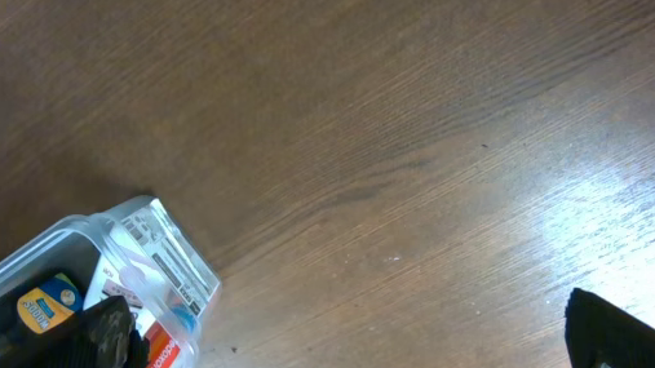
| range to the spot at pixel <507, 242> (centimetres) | 35 |
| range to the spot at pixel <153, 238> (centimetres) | 32 |
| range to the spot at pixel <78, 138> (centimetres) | 36 |
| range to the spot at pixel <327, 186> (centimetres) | 35 |
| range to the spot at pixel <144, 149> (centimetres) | 35 |
